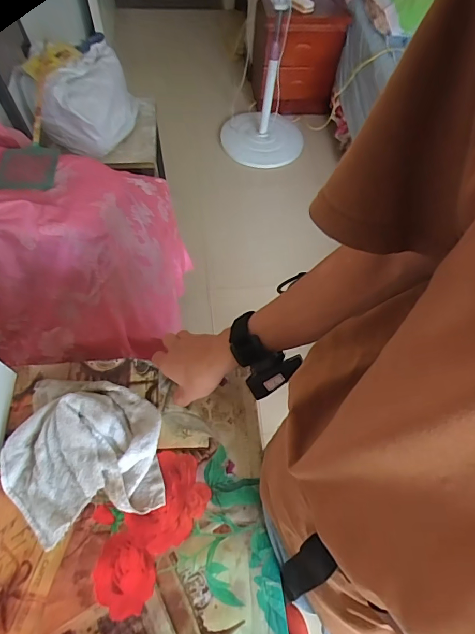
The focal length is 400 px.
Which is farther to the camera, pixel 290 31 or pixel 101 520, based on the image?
pixel 290 31

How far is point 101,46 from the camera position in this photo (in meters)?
1.166

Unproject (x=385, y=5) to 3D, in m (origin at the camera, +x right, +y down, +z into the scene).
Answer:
(0.639, -1.342, 1.715)

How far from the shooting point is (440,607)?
8.86 inches

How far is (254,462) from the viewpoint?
1.722 feet

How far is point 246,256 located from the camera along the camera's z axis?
1.677 m

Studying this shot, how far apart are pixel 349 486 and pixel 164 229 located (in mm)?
913

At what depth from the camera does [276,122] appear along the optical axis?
205.6 centimetres

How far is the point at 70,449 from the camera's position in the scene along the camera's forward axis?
49.6cm

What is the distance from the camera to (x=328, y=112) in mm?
2106

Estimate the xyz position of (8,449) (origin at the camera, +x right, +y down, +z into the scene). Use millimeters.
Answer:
(-291, 168, 506)

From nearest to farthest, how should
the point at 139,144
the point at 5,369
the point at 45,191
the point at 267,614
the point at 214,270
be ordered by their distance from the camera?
1. the point at 267,614
2. the point at 5,369
3. the point at 45,191
4. the point at 139,144
5. the point at 214,270

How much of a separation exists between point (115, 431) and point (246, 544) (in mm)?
211

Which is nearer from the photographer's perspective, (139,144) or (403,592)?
(403,592)

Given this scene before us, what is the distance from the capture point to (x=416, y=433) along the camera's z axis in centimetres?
19.9

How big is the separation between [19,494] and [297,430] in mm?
376

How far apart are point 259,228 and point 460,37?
62.36 inches

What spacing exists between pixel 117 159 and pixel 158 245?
1.657 feet

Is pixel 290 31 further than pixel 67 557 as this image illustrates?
Yes

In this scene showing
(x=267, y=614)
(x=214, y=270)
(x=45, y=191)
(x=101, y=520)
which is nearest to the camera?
(x=267, y=614)

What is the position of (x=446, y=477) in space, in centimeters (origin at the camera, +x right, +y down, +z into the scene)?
(11.0, 8.5, 21.0)

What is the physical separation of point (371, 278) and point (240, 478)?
0.306 m

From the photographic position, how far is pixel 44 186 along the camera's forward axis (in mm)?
886
